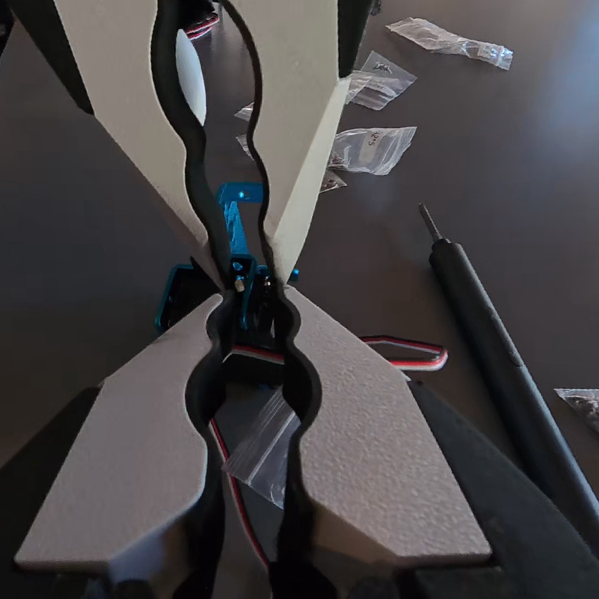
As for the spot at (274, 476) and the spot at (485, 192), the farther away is the spot at (485, 192).
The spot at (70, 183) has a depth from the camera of 261 millimeters.
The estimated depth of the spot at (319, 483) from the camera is 73 millimeters.
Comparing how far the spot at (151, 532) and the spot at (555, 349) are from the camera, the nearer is the spot at (151, 532).
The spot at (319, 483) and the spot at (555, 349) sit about 185 millimeters from each other.
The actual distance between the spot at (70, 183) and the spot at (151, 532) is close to 247 millimeters.
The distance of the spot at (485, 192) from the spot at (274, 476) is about 223 millimeters.
